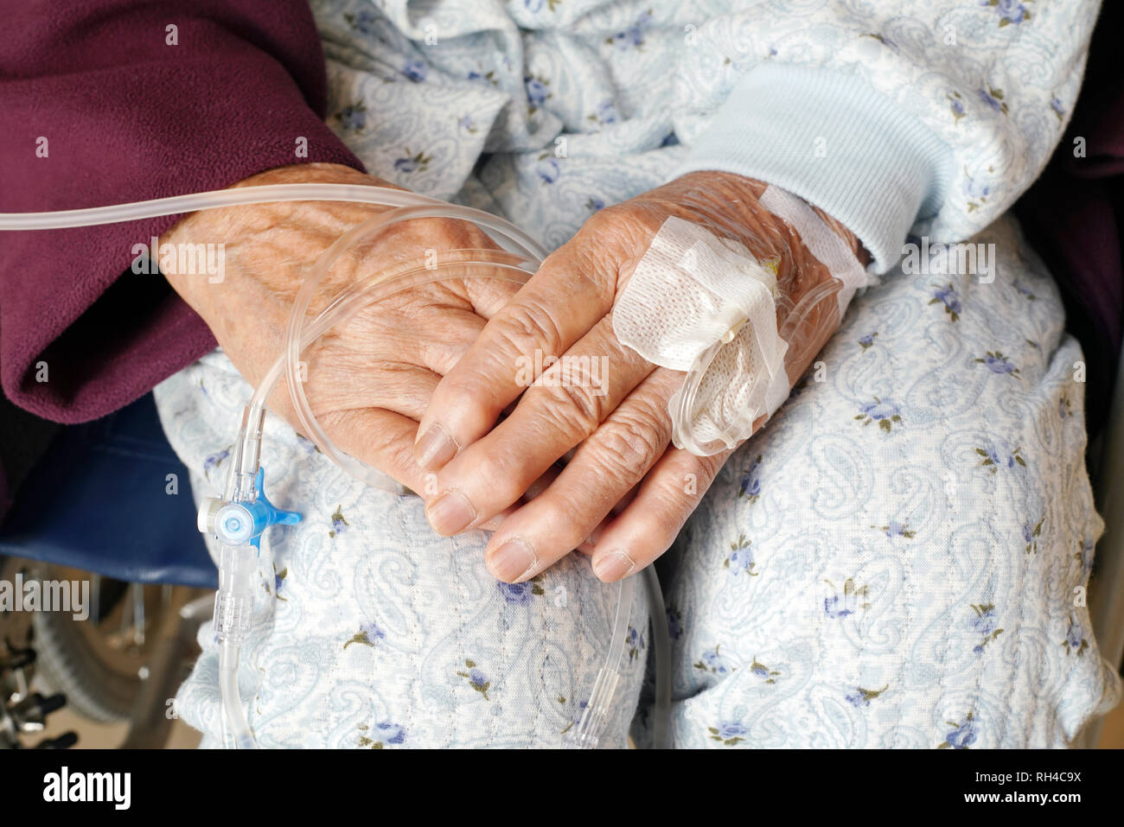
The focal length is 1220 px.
depth at the medical tape on hand seen at column 720, row 321 ... 41.0 cm
depth at the blue stopcock valve ... 41.2 cm
depth at the light blue knit cuff ... 47.3 cm
width (the medical tape on hand seen at column 720, row 321) ... 5.9 cm
longest extent of the light blue knit cuff ... 9.3 cm
